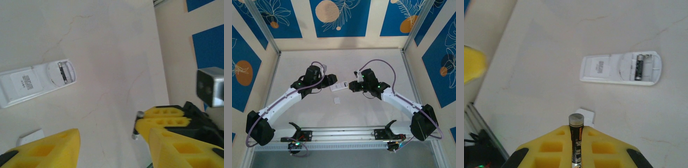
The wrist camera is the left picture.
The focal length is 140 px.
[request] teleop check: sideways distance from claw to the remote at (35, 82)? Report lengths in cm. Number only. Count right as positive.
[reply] -13.7
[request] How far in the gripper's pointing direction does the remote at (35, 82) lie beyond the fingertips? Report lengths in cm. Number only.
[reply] 14.7
